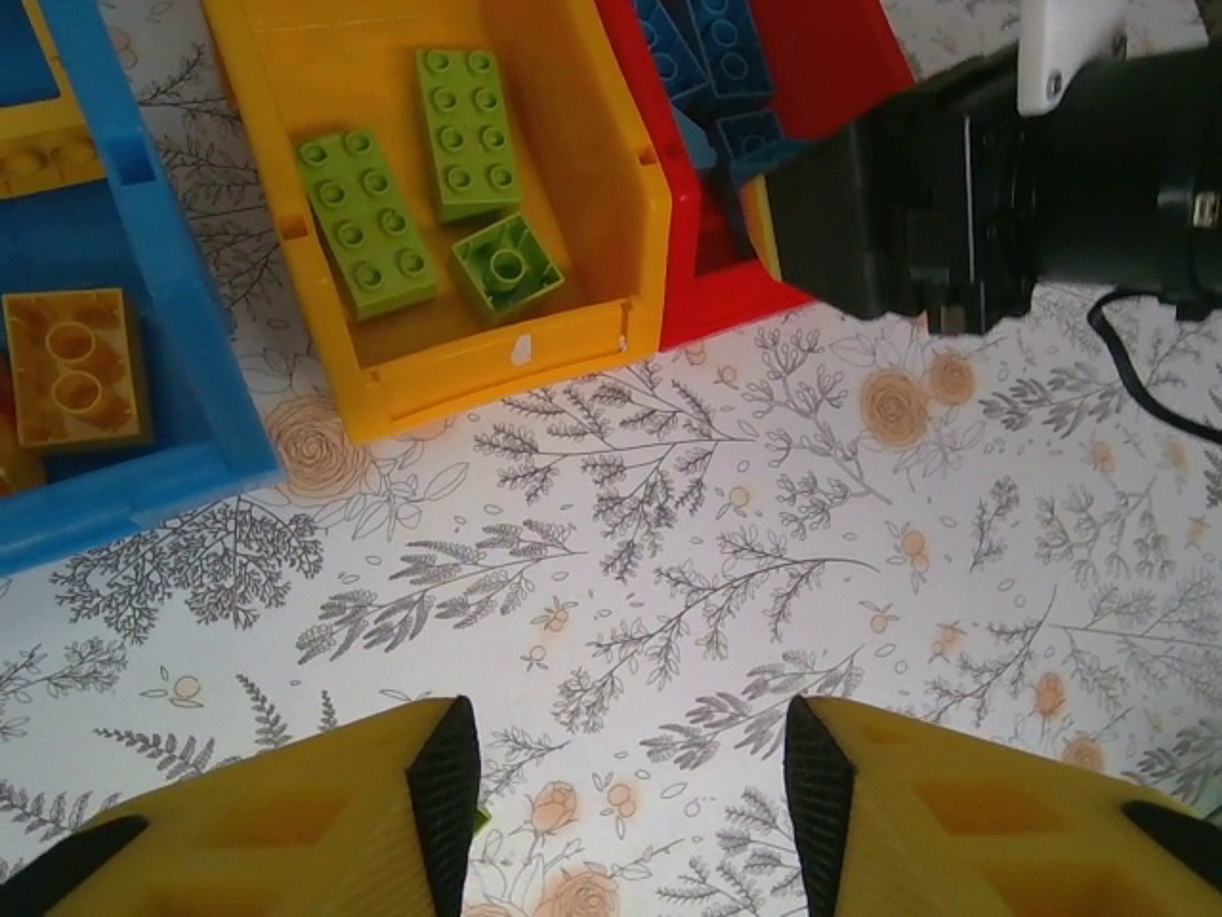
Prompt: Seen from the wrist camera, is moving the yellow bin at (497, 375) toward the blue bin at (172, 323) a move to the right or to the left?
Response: left

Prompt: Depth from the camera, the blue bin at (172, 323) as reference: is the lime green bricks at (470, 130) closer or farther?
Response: farther

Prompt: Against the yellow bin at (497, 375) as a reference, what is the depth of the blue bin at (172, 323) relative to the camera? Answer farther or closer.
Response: closer

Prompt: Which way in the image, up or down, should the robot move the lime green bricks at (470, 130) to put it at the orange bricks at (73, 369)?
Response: down

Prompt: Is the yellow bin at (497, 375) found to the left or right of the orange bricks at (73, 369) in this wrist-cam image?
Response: right

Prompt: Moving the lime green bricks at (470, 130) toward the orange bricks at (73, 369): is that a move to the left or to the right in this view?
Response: left

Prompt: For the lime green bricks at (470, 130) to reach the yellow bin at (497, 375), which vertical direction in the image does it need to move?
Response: down

